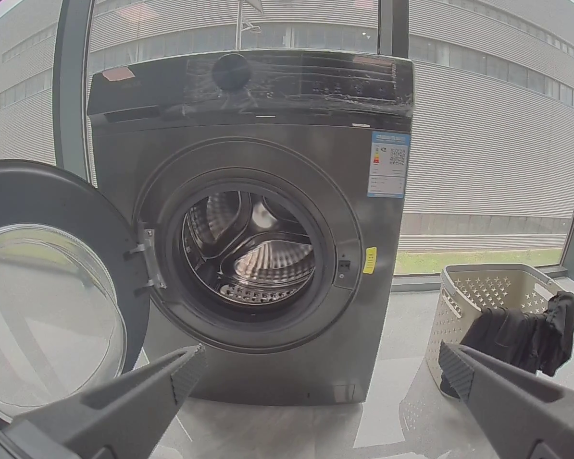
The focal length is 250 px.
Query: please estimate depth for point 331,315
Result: 19.7 inches
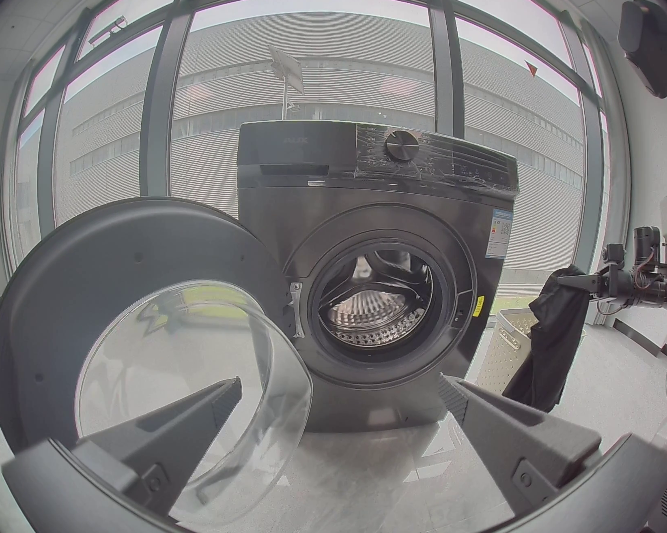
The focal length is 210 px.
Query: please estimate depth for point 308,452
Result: 19.9 inches
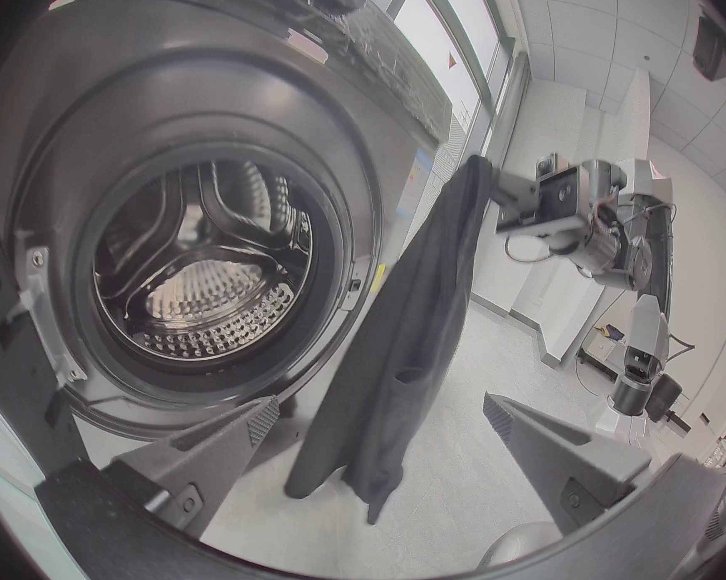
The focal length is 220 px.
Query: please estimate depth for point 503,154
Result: 64.5 inches
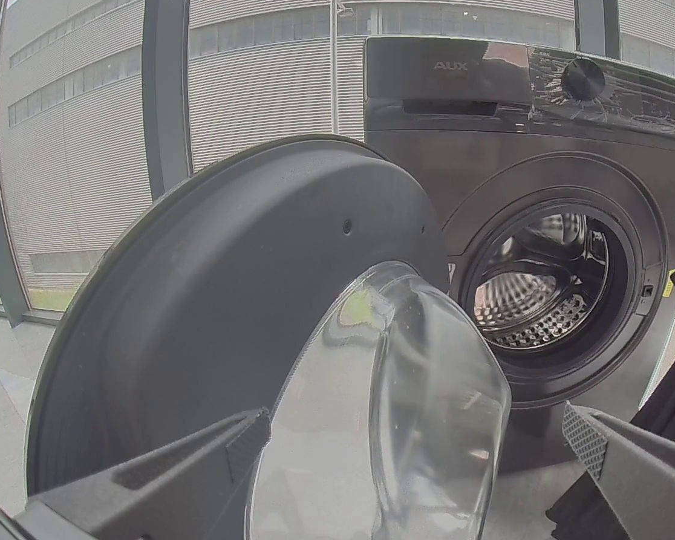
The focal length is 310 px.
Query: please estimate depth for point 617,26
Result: 22.2 inches
